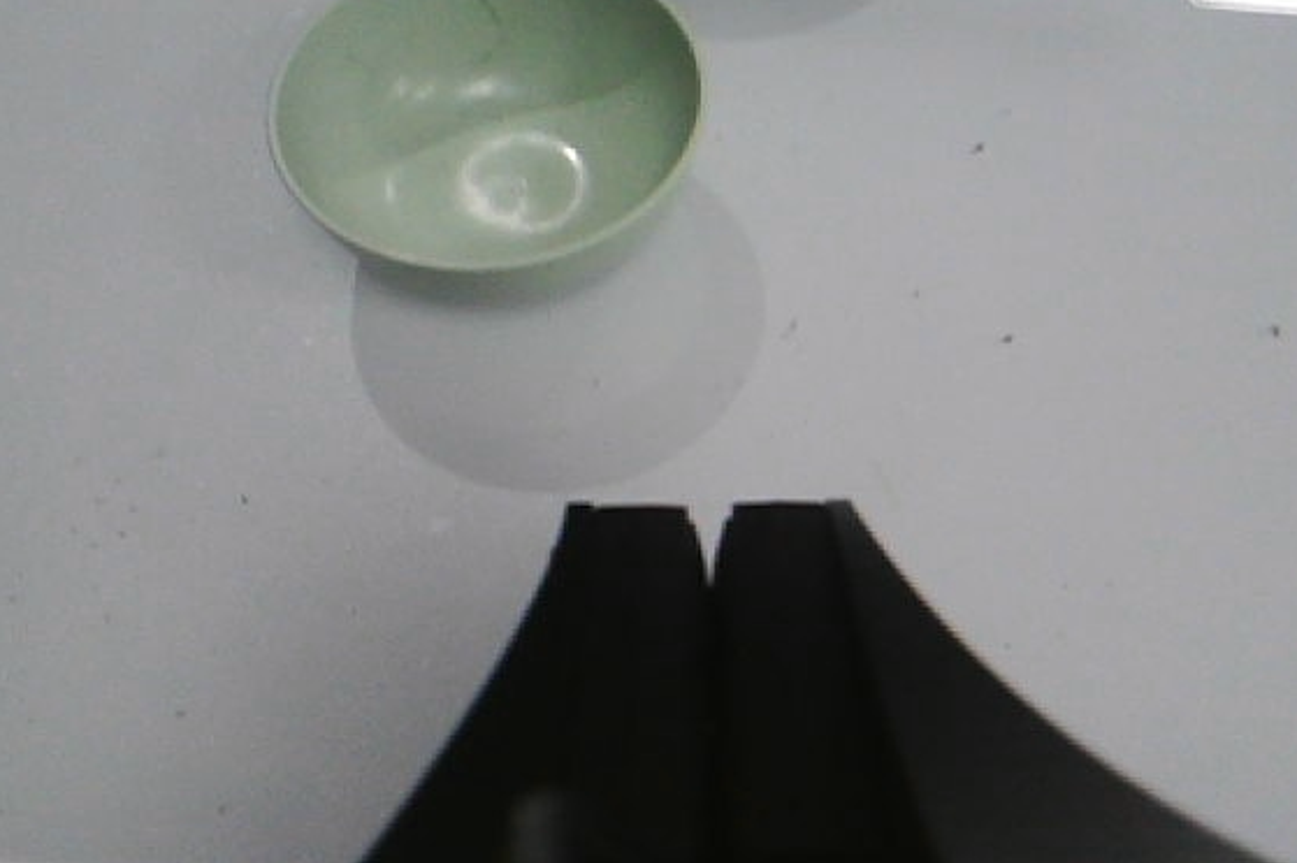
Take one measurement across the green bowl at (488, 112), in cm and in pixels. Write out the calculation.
Physical size ≈ 13.3 cm
Opposite edges: (272, 110), (699, 110)
Size in the image = 699 - 272 = 427 px
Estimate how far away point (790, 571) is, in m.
0.103
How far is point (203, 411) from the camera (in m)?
0.358
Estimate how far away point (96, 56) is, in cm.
43.5
